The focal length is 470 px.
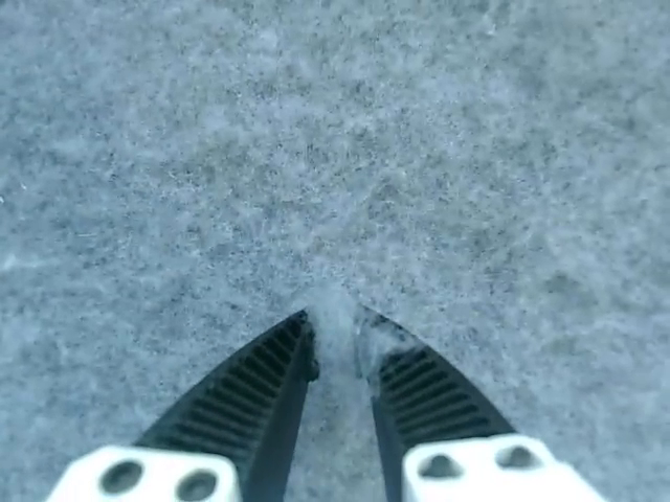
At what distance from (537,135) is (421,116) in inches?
1.27

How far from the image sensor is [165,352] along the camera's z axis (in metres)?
0.135

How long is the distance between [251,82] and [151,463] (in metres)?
0.106

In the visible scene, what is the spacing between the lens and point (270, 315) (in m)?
0.134

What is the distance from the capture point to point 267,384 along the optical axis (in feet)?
0.332

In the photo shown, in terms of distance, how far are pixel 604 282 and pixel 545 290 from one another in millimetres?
15

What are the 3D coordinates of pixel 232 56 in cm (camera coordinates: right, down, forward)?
(-3.0, -5.7, 14.1)

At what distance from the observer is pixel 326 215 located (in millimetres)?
135

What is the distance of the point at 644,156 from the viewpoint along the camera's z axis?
12.9cm

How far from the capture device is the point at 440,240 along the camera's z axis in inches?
5.17

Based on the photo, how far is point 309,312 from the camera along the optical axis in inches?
5.20

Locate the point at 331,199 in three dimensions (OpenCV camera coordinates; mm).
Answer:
(-1, -14, 135)

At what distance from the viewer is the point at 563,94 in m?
0.132

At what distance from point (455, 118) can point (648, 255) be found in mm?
63

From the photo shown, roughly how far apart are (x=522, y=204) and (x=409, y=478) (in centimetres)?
8.5

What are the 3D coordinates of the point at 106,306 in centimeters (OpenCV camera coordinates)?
(-6.6, 1.7, 13.7)

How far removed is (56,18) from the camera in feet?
0.480

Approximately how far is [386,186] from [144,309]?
3.06 inches
